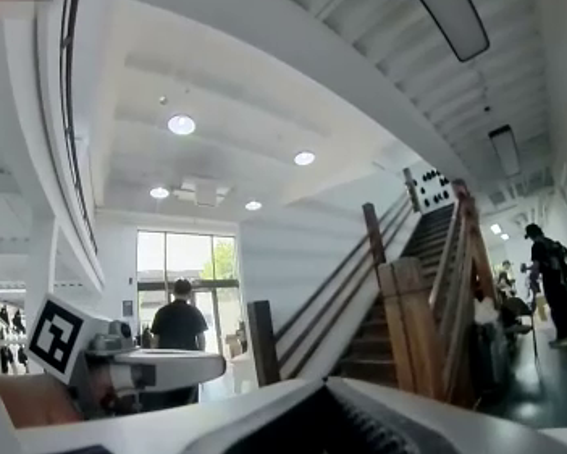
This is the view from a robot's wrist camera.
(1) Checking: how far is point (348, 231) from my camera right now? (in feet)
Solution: 10.6 feet.
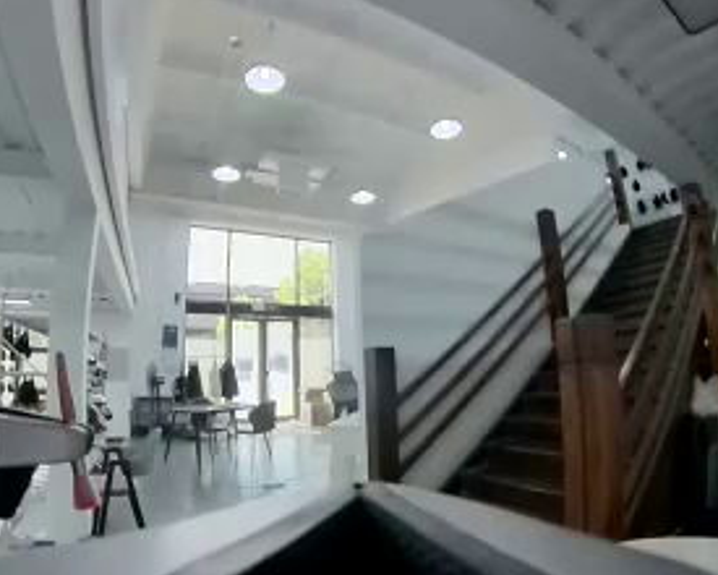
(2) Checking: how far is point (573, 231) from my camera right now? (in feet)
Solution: 12.8 feet.
